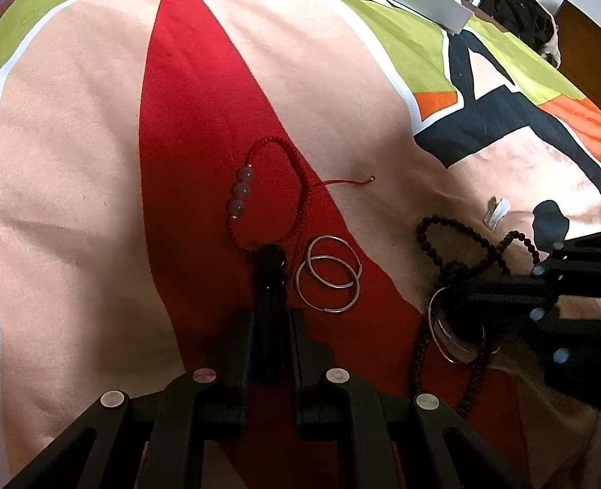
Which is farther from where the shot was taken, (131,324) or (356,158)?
(356,158)

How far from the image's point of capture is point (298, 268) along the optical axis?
13.6 centimetres

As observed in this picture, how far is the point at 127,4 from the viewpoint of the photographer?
4.12 inches

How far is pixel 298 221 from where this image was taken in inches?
5.68

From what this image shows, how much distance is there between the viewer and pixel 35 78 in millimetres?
77

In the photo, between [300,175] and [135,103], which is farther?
[300,175]

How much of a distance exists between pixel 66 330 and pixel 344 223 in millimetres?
137

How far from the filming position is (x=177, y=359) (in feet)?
0.314

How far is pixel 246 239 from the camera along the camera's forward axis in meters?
0.130

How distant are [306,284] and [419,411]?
0.258ft

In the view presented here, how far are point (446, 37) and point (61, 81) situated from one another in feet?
0.991

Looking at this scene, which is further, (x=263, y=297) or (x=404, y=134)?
(x=404, y=134)

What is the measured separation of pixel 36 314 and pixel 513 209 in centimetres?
33.4

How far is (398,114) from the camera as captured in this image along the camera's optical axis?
188mm

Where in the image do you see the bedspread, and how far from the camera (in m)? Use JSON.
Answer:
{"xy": [71, 157], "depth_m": 0.089}

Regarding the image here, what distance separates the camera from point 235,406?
0.227ft

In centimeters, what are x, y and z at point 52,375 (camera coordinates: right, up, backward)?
(-8.5, -4.7, -7.0)

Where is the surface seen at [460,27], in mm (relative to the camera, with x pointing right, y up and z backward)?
(184, 232, -227)

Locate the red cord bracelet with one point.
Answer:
(266, 196)
